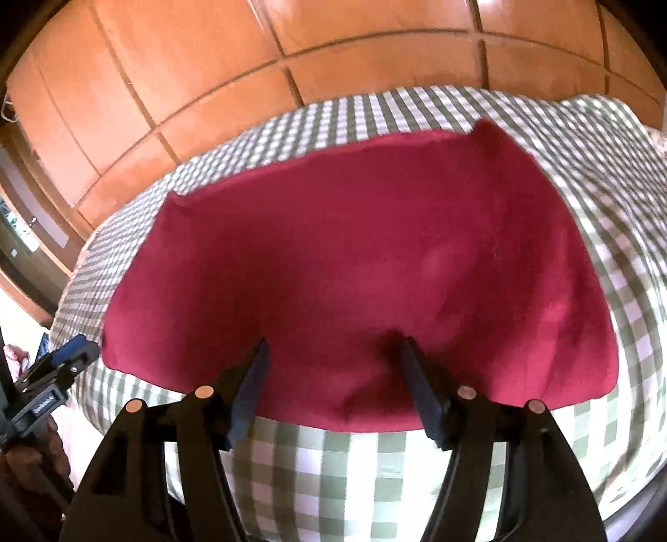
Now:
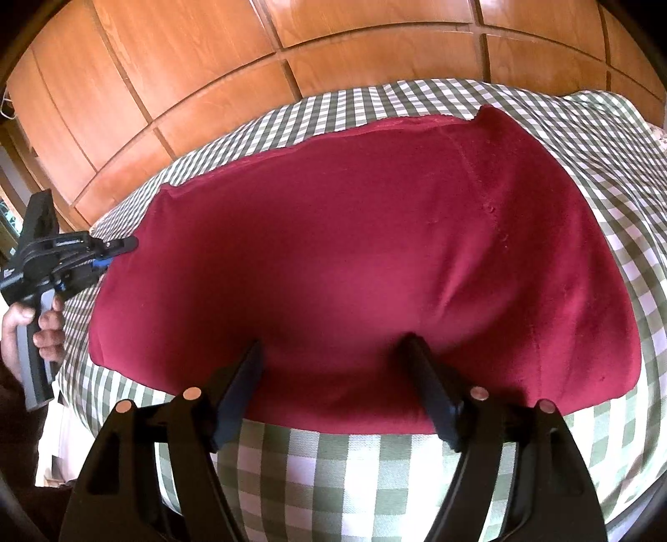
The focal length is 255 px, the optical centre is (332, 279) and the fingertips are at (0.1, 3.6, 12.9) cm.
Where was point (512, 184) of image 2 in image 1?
[503, 198]
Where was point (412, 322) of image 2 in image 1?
[407, 327]
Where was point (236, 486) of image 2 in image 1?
[250, 477]
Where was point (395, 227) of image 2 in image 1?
[393, 241]
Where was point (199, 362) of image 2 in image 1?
[209, 362]
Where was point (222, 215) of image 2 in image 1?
[232, 226]
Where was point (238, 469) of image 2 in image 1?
[252, 461]
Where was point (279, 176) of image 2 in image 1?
[282, 189]
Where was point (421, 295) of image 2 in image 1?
[415, 302]
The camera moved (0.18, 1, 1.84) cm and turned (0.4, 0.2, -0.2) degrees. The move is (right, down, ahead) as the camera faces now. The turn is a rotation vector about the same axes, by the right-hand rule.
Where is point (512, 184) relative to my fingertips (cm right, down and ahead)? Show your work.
Same point in image 1: (503, 198)
Lens distortion: too large to triangulate
Depth by eye: about 13.3 cm
Right of the camera: about 12.2 cm
Down from the camera: about -6.5 cm
Offset = (right, down, depth) - fingertips = (12.2, -6.5, 13.3) - (0.1, 3.6, 12.9) = (12.1, -10.1, 0.4) cm
Between the fingers? no
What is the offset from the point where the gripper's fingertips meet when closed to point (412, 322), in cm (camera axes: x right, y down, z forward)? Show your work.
Same point in image 1: (407, 327)
Lens distortion: too large to triangulate
Depth by eye: about 11.8 cm
Right of the camera: about 3.9 cm
Down from the camera: about 2.1 cm
Offset = (right, down, depth) - fingertips = (3.9, 2.1, 11.8) - (0.1, 3.6, 12.9) = (3.8, -1.5, -1.1) cm
Between the fingers? maybe
